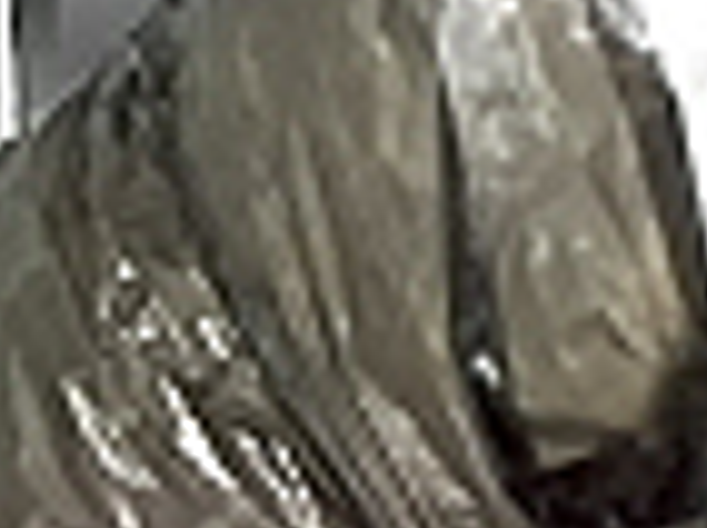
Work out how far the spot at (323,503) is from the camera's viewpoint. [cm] 13.3 centimetres.
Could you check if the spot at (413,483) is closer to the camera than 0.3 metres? Yes.
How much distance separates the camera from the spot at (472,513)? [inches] 4.8 inches.
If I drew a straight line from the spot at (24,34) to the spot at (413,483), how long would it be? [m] 0.334 metres.
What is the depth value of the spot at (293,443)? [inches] 5.3 inches.
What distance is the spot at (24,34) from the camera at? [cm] 40.1 centimetres.
